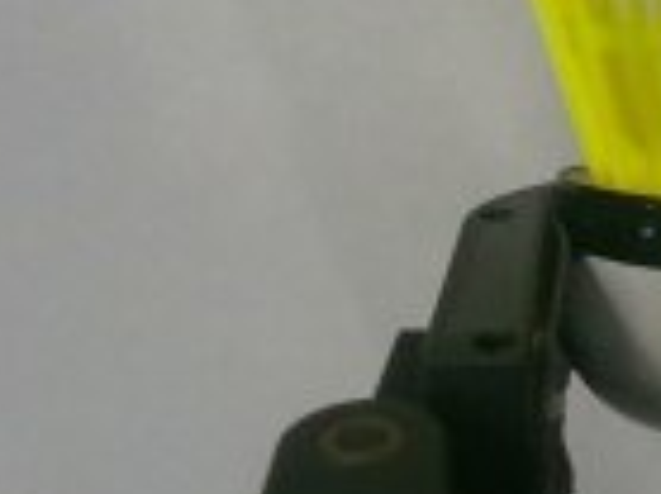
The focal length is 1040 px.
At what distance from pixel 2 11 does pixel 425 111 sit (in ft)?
0.260

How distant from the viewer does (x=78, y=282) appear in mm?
196

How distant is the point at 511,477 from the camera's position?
0.066m

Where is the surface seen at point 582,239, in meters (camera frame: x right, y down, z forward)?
(0.020, -0.001, 0.079)

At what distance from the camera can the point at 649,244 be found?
74mm

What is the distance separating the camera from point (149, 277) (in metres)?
0.193

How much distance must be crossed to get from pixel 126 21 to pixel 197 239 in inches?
1.65

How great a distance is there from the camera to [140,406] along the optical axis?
192mm

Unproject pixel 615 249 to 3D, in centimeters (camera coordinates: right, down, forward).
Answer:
(2.1, 0.0, 7.6)

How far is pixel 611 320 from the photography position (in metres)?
0.079

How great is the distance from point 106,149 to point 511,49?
74 millimetres

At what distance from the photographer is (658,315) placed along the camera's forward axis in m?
0.076

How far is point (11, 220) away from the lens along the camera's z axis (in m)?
0.200

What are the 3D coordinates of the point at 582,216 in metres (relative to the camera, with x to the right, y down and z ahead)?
(0.020, -0.002, 0.078)

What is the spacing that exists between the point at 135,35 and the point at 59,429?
0.070m

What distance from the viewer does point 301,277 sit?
186mm

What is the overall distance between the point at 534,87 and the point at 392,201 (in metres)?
0.032
